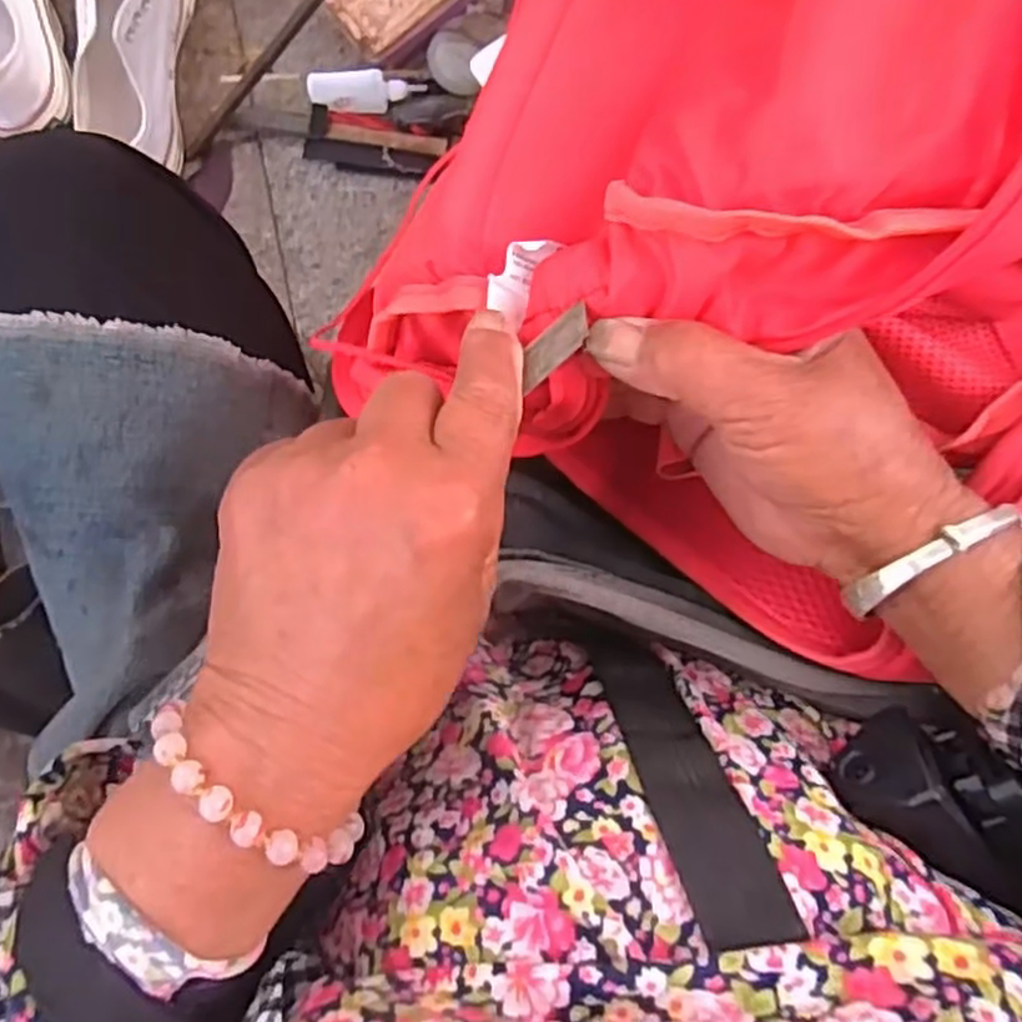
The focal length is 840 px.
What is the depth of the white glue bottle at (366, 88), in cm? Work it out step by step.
Endpoints: (305, 85), (426, 89)
Physical span ~ 10.3 cm
Span in pixels = sqrt((426 - 305)**2 + (89 - 85)**2) = 121 px
Distance = focal length * physical span / span in pixels = 840 * 10.3 / 121 = 71.5 cm
